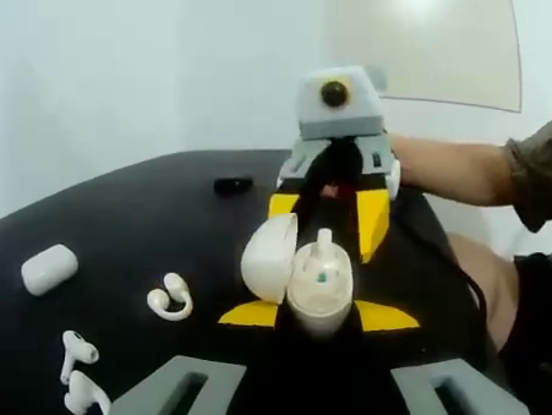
What's the front-to-back distance from the open case at pixel (x=315, y=287) to point (x=207, y=295), relative to the camera (inches)? Tell me briefly.
Roughly 2.0 inches farther from the camera.
Is the gap between the camera and point (x=300, y=100) smaller than 12 inches? Reply YES or NO.
YES
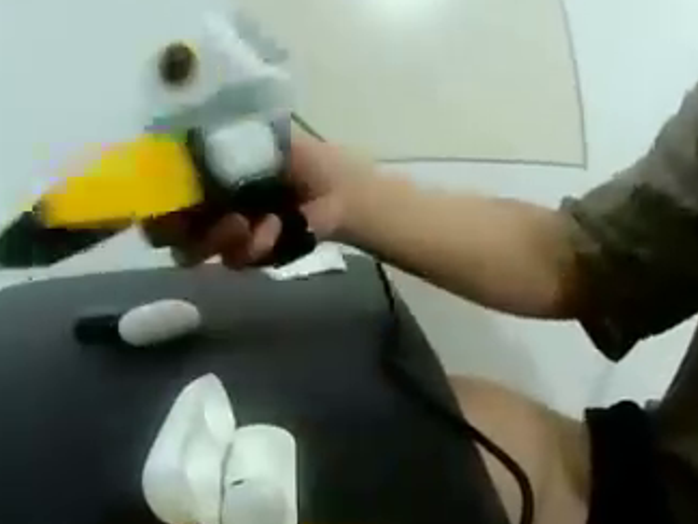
What's the front-to-back distance from the white charging case at pixel (x=244, y=492) to point (x=468, y=313), relative to the camera (inches)? Tell me briefly.
Roughly 26.8 inches farther from the camera.
Is the gap between the camera and point (x=1, y=7) smaller than 50 inches? Reply YES or NO.
YES
